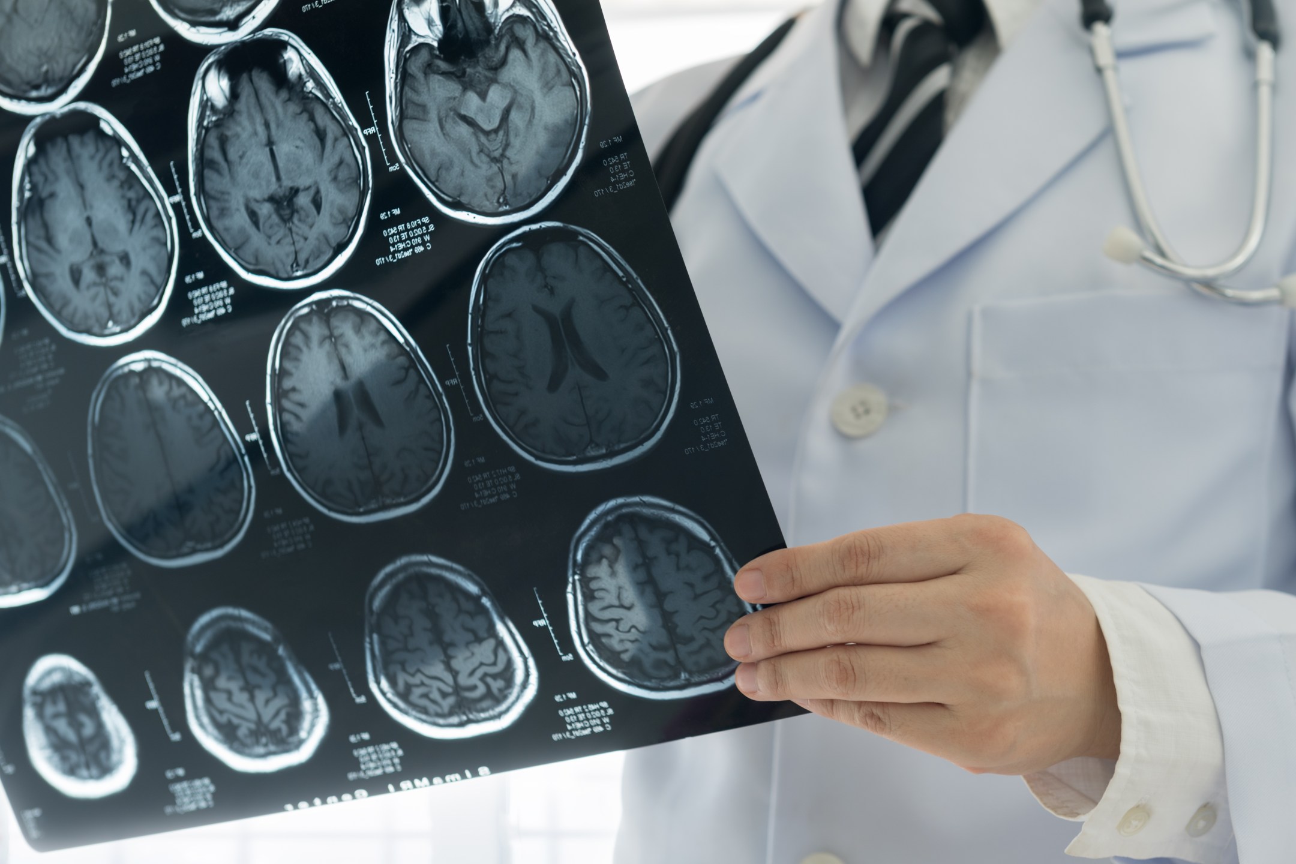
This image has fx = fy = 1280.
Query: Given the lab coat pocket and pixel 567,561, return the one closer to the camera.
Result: Pixel 567,561.
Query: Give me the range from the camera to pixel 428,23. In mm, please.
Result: 387 mm.
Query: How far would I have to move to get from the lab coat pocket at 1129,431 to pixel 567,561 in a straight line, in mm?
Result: 237 mm.
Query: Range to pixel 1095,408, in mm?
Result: 517 mm.
